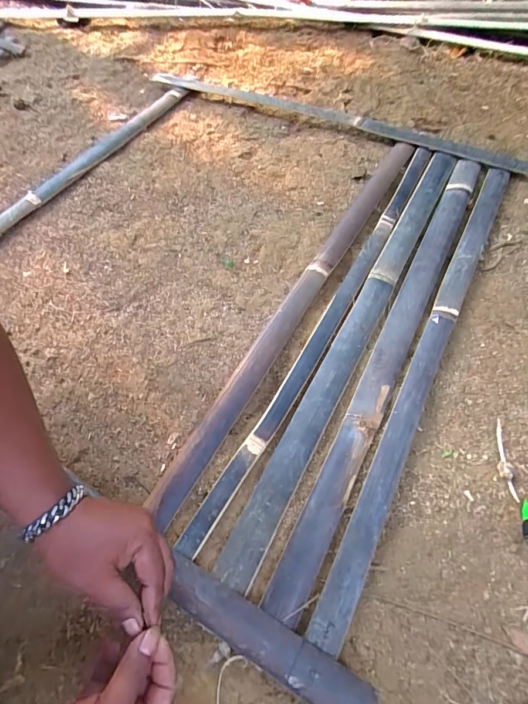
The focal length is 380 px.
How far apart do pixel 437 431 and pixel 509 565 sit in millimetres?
158

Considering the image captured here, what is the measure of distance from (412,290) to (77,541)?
0.536 metres

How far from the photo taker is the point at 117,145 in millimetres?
833

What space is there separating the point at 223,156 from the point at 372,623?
0.829m

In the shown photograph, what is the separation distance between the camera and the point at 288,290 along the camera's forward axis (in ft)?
2.044

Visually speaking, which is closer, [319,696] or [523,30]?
[319,696]

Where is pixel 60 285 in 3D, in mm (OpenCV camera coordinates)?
(-338, -111, 632)

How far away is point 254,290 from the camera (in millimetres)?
615

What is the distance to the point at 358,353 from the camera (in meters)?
0.541

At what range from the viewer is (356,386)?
531 mm

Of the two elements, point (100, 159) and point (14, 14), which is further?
point (14, 14)

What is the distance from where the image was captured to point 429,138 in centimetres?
77.9

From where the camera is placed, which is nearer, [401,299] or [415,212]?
[401,299]

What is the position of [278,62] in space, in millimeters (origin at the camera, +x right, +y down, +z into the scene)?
(39, -785, 1031)

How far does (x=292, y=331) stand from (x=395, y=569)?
32.5 cm

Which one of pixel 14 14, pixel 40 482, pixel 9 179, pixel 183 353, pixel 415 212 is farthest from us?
pixel 14 14

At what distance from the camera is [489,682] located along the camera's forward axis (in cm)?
36.9

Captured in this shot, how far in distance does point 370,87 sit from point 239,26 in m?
0.514

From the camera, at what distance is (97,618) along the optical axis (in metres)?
0.407

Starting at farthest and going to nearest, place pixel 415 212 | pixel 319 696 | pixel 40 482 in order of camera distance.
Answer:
pixel 415 212 → pixel 319 696 → pixel 40 482

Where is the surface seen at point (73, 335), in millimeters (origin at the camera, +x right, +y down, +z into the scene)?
(-290, -25, 577)

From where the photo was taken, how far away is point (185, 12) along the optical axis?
1189 millimetres

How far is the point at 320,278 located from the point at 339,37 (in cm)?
87.4
